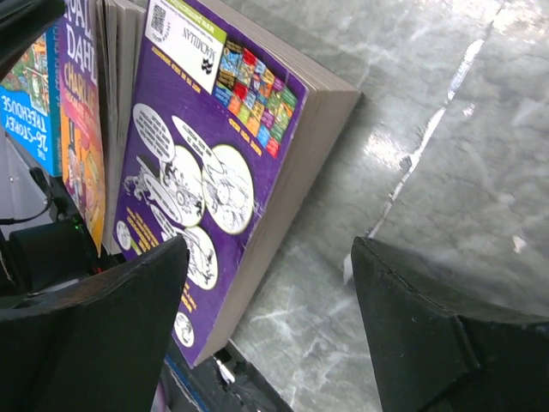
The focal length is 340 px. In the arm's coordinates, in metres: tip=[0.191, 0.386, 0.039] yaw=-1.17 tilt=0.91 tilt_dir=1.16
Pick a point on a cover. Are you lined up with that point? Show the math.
Cover: at (218, 106)
Spot straight below the gripper: (306, 230)
Offset right in the image ≈ -0.030 m
Offset up in the image ≈ 0.059 m
Image right, in the arm's axes = (cos(yaw), sin(yaw)) = (cos(-1.17), sin(-1.17)) = (0.390, -0.921)
Image up, in the arm's axes = (-sin(yaw), cos(yaw)) = (0.921, 0.390)
Move = offset right · image right + offset up · image up = -0.030 · (0.390, -0.921) + 0.059 · (0.921, 0.390) = (0.043, 0.051) m
Goal = tip + move = (0.191, 0.386) + (0.043, 0.051) = (0.234, 0.437) m
Length of the move = √(0.043² + 0.051²) = 0.067 m
Lined up (within 0.02 m)? 0.067 ≥ 0.02, so no
